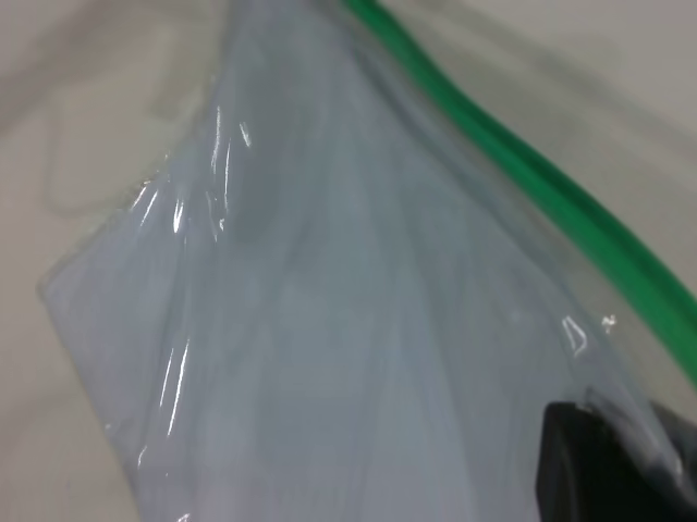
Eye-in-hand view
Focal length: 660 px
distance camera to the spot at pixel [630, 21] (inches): 12
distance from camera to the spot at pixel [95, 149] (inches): 15
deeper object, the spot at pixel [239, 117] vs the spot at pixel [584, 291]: spot at pixel [239, 117]
